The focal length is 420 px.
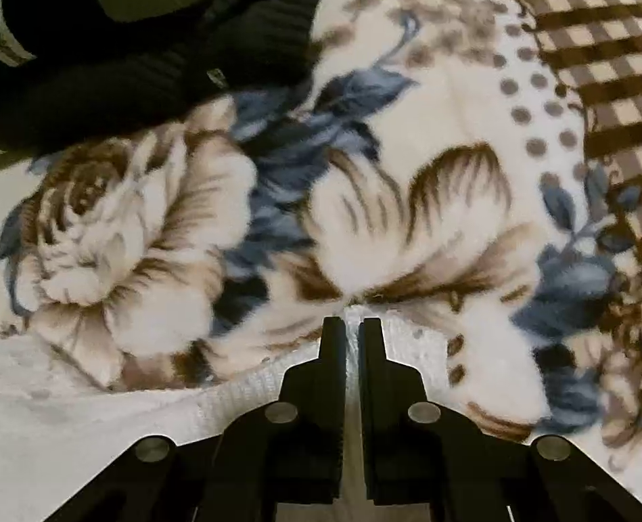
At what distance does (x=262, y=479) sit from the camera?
0.213ft

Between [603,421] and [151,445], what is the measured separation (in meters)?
0.150

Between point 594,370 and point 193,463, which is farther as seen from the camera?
point 594,370

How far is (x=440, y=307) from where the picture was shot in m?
0.146

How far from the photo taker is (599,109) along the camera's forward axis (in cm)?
15.3

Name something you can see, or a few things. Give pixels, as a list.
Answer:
- floral blanket [422, 47]
- white garment [82, 445]

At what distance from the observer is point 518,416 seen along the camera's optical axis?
0.129 metres

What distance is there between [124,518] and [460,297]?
0.128 meters

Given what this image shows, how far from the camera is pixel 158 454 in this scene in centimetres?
7.0

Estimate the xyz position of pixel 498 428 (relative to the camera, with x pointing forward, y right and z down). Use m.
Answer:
(0.129, 0.061, 0.060)

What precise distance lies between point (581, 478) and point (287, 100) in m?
0.180

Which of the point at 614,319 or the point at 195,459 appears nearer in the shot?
the point at 195,459

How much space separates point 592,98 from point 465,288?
4.49 inches

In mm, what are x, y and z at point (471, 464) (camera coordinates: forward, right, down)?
(65, 26, 37)

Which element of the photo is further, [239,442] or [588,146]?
[588,146]

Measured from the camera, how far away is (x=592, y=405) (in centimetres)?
12.5

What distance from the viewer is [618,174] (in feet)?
0.472

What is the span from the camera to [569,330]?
0.134 metres
